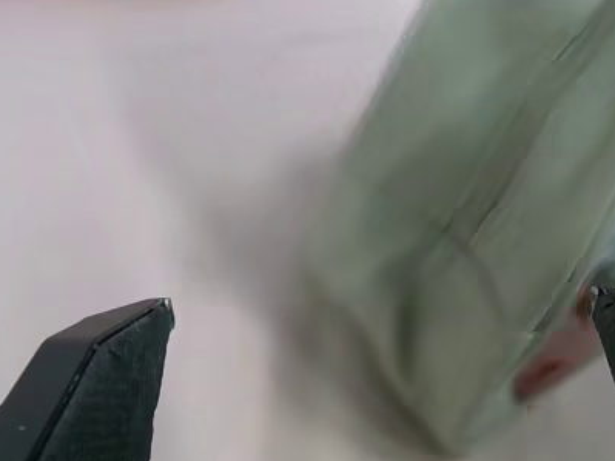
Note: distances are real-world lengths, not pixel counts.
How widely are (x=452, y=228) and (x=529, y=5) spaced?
0.200ft

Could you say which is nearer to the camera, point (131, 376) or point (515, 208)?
point (131, 376)

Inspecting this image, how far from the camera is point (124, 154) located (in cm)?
28.2

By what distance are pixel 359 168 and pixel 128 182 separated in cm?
12.4

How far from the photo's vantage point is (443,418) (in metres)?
0.188

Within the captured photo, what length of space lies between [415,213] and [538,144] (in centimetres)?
4.1

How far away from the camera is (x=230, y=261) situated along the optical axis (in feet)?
0.823

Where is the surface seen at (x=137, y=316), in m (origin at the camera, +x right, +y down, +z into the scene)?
(-0.025, 0.013, 0.092)

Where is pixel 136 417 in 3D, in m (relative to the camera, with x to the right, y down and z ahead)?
(-0.024, 0.026, 0.084)

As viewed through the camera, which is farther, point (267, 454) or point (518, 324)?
point (267, 454)

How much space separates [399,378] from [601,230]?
0.086m

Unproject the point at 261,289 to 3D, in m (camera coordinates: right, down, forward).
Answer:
(-0.018, 0.024, 0.244)

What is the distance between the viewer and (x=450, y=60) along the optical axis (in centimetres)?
16.7

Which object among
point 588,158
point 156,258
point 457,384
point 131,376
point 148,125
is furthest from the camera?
point 148,125

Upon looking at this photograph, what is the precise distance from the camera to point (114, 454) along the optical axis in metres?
0.076

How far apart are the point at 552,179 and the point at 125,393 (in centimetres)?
11.6

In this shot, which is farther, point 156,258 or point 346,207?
point 156,258

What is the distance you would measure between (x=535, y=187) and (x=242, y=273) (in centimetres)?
12.9

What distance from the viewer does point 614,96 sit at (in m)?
0.144

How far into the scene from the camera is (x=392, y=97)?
178mm

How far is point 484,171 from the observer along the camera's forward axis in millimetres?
164

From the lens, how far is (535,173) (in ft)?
0.506

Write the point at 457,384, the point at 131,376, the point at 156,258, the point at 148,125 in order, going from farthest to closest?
the point at 148,125
the point at 156,258
the point at 457,384
the point at 131,376
